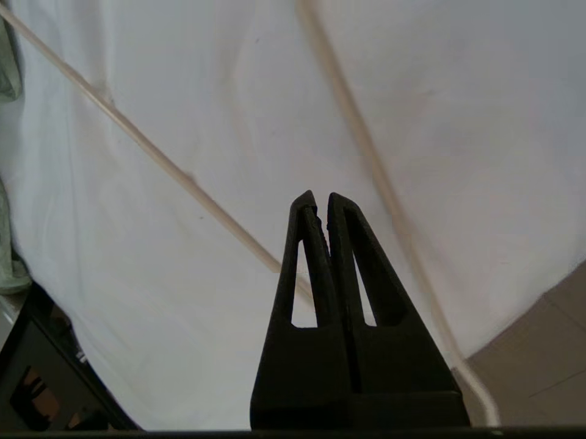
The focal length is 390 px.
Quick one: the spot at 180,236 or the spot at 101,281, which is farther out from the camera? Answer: the spot at 101,281
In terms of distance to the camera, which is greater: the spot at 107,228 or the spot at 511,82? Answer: the spot at 107,228
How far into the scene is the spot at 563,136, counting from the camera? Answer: 10.0 centimeters
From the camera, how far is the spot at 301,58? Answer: 12.4 centimeters
